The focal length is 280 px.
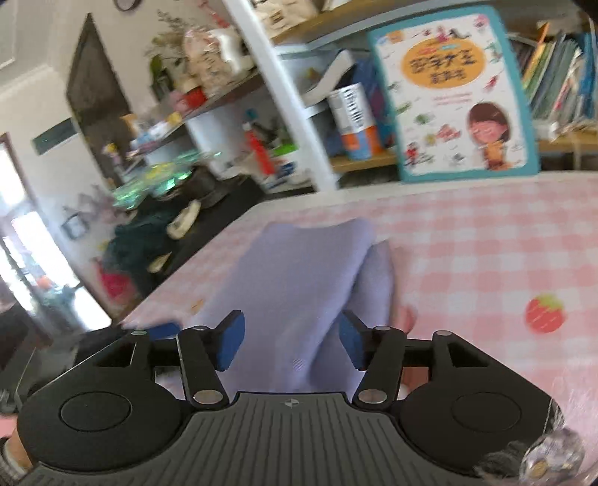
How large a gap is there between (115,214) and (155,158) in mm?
1577

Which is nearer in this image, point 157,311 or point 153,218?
point 157,311

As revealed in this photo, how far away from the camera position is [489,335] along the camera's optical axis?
162 millimetres

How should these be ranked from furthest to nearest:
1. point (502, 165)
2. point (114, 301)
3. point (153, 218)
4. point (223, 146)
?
point (114, 301) → point (223, 146) → point (153, 218) → point (502, 165)

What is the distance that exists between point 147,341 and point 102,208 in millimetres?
2679

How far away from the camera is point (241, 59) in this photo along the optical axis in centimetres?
49.3

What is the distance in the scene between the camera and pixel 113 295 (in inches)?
84.15

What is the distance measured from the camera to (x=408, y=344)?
8.3 cm

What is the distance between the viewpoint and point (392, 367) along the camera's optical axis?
6.7 centimetres

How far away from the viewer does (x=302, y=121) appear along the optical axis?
49.4cm

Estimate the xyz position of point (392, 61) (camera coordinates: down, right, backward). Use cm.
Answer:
(-31.2, 17.2, -36.5)

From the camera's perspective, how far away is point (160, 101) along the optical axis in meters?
1.049

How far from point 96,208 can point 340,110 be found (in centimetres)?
247.1

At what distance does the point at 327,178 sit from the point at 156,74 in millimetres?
940

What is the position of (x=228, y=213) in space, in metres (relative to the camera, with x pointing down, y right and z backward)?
(-0.084, -0.143, -0.647)

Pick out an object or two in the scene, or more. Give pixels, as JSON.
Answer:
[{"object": "soft ridge", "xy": [374, 277]}]

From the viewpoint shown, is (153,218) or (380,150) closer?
(380,150)

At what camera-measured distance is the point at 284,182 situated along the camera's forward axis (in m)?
0.735
